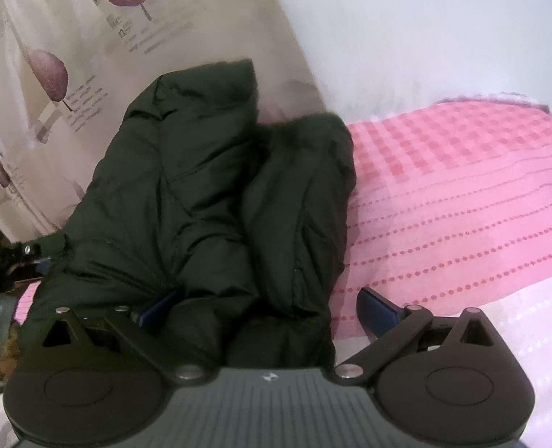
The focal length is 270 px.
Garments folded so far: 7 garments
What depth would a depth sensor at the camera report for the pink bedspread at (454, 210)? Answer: 6.3 in
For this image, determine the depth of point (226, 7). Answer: 11.6 in
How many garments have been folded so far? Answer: 7 garments
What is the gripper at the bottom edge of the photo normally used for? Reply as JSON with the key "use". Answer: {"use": "gripping and picking up objects"}
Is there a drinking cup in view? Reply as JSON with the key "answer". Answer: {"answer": "no"}
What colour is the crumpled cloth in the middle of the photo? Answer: The crumpled cloth is black.
